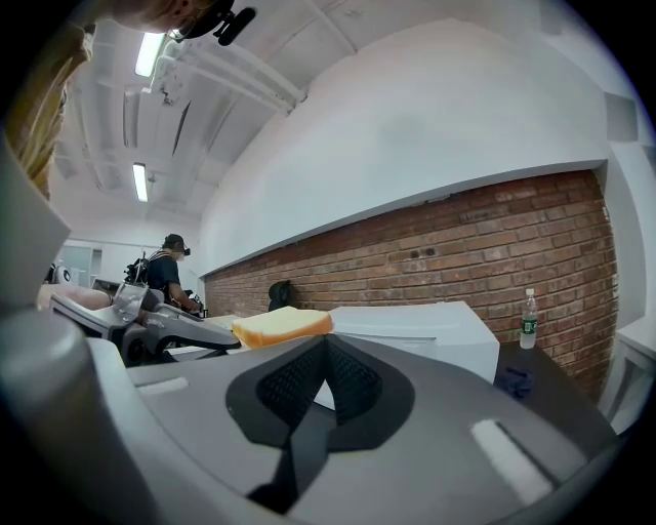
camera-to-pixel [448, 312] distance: 0.32 m
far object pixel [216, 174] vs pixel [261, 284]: Pixel [216, 174]
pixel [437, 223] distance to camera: 0.60 m
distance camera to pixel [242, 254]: 1.46 m
